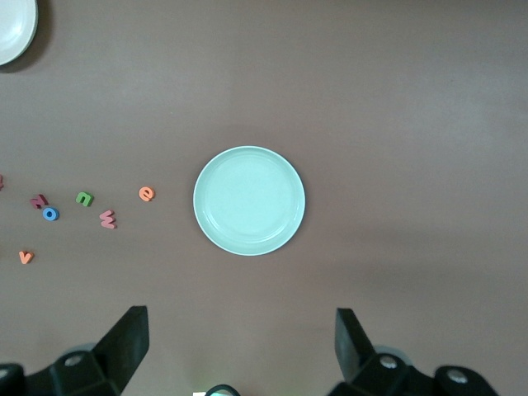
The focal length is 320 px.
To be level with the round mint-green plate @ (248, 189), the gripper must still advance 16.8 inches.
